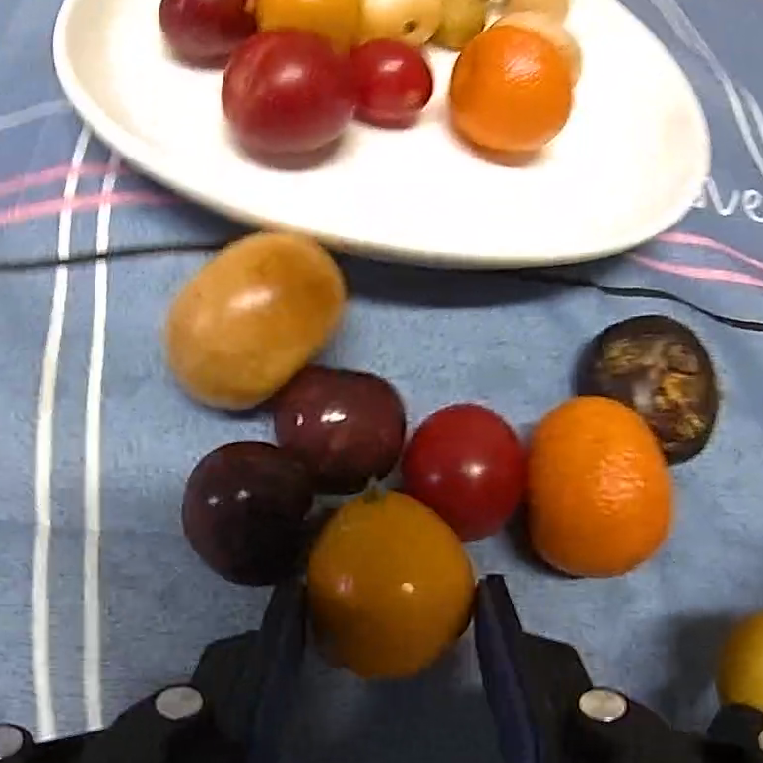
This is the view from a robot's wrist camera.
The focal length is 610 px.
the orange-green fruit at (390, 582)_width:
33 millimeters
estimated 3D distance, the orange fruit at (598, 488) to the white plate at (625, 168):
145 millimeters
less depth (the white plate at (625, 168) vs the orange fruit at (598, 488)):
the orange fruit
straight-line distance the dark brown fruit at (341, 421) to the orange-green fruit at (390, 582):
40 millimeters
